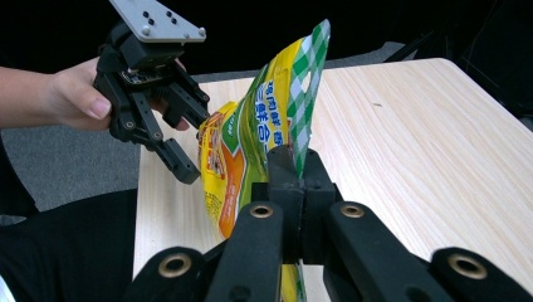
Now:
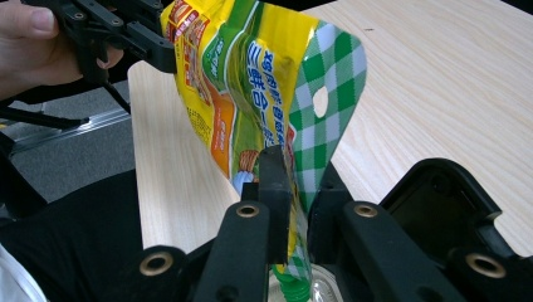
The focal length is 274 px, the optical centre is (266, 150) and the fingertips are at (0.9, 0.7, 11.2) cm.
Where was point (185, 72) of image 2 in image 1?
[207, 157]
